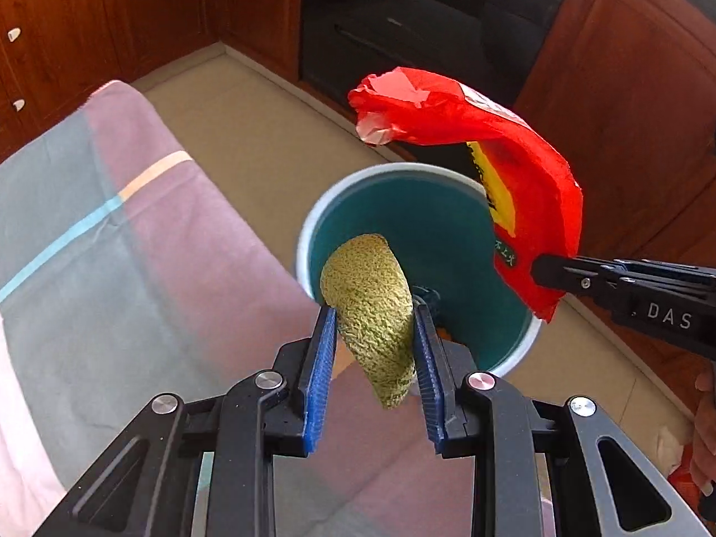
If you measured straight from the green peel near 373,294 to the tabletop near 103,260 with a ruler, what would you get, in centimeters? Best guess: 21.0 cm.
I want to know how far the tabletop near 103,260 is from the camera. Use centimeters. The depth is 19.3 cm.
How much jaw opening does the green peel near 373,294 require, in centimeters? Around 2.8 cm across.
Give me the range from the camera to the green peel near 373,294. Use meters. Depth: 0.119 m.
